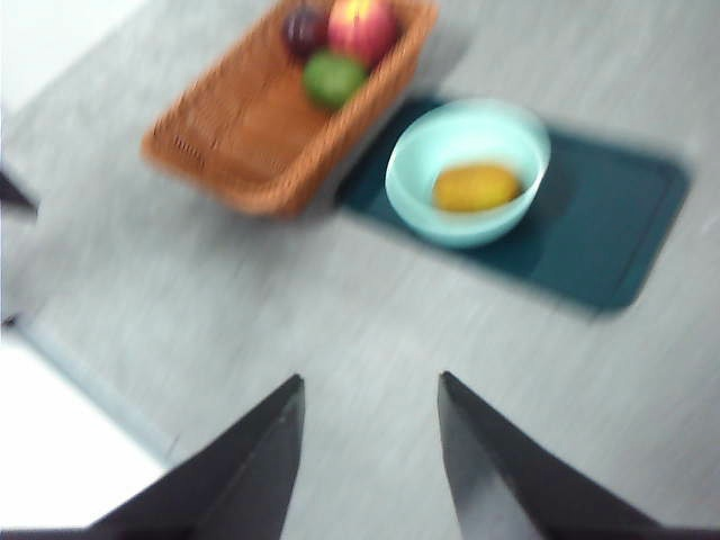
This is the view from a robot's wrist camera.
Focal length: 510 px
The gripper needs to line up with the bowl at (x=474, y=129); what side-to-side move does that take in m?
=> Roughly 0.09 metres to the right.
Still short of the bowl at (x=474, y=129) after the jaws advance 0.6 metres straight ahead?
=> No.
